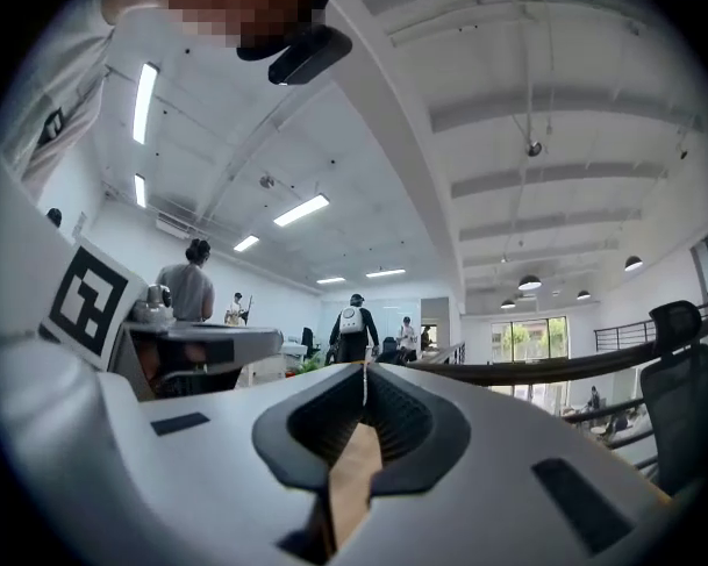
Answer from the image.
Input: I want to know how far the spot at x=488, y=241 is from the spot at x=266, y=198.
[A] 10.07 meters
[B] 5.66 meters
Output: [B] 5.66 meters
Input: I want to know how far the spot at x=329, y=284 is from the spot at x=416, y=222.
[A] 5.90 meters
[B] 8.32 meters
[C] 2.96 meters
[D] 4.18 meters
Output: [D] 4.18 meters
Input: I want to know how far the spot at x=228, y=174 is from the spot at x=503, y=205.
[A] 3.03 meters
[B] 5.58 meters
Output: [B] 5.58 meters
